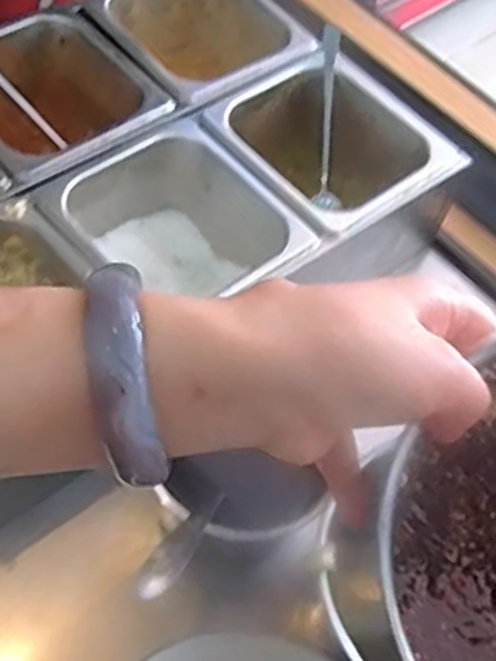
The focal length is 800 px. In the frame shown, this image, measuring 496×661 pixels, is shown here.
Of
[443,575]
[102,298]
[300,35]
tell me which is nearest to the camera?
[102,298]

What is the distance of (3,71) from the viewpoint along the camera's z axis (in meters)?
0.751

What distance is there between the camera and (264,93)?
74.6 cm

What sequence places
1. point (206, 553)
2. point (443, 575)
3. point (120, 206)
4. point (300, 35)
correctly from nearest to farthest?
point (443, 575) → point (206, 553) → point (120, 206) → point (300, 35)

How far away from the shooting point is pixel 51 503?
0.602 m

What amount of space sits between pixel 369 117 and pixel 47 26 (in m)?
0.313

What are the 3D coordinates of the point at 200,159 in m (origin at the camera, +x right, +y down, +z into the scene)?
(-0.042, -0.144, 0.696)

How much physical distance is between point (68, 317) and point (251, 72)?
561mm

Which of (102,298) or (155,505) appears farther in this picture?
(155,505)

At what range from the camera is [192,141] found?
687 mm

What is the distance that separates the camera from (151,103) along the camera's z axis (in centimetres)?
69.7

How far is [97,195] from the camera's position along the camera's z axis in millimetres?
665

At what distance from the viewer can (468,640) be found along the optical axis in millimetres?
350

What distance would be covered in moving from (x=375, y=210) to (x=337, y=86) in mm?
147

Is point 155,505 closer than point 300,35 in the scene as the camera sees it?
Yes

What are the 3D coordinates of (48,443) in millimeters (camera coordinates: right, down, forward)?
(-65, 37, 254)

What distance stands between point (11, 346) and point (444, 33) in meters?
2.429

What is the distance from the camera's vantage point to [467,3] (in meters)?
2.500

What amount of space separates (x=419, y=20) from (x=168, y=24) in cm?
167.5

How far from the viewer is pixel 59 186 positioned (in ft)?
2.092

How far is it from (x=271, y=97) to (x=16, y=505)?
0.427 metres

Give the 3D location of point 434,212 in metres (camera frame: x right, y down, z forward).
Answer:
(0.169, -0.106, 0.747)

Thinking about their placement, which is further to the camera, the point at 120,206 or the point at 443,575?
the point at 120,206
